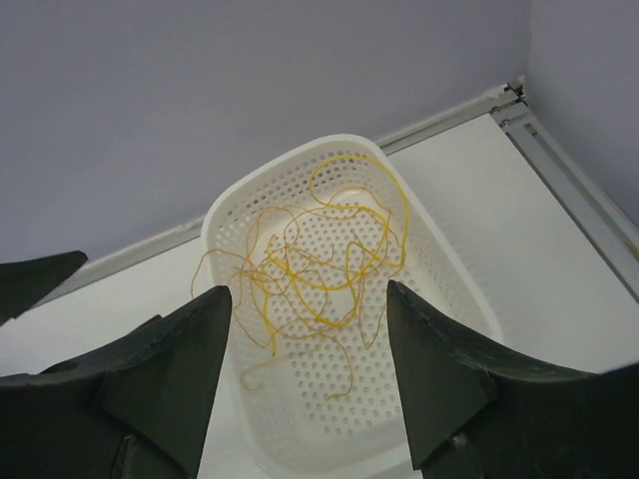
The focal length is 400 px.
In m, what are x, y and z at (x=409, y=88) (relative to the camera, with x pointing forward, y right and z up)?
(0.526, 0.118, 0.206)

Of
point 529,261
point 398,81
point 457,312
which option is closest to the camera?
point 457,312

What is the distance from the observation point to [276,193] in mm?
520

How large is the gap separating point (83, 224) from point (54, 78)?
0.787ft

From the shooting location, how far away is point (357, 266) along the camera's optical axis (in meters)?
0.477

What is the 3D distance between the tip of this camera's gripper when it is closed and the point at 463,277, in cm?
23.3

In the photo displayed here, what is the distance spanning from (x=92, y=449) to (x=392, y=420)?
0.365 meters

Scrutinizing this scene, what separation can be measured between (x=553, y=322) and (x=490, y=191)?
0.563 feet

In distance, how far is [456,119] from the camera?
0.559 m

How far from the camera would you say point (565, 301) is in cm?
38.9

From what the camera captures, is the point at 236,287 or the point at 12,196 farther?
the point at 12,196

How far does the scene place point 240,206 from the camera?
50.9 cm

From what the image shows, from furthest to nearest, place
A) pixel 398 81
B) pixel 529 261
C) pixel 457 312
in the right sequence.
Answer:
pixel 398 81, pixel 529 261, pixel 457 312

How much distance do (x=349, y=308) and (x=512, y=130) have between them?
0.322 meters

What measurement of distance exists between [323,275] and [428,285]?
4.98 inches

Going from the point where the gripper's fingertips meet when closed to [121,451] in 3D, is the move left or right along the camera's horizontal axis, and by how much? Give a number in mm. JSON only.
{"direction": "left", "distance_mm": 30}

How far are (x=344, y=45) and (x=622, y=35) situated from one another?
0.269 m

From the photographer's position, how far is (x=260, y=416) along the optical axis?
0.362m

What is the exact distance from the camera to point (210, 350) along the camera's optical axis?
0.119 metres

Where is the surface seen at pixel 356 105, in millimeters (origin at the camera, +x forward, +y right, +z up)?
(528, 48, 184)

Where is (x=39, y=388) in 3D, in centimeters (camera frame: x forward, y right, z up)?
(5.0, -3.6, -1.9)

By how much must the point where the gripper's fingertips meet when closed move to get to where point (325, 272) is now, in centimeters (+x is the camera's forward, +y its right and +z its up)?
(33.9, 1.1, -1.9)

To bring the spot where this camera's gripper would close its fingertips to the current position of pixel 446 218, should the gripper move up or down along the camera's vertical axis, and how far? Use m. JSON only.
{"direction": "up", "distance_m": 0.049}

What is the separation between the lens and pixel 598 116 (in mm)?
423

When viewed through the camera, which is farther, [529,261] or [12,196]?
[12,196]

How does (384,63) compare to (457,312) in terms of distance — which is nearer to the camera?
(457,312)

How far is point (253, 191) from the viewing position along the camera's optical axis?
1.661 ft
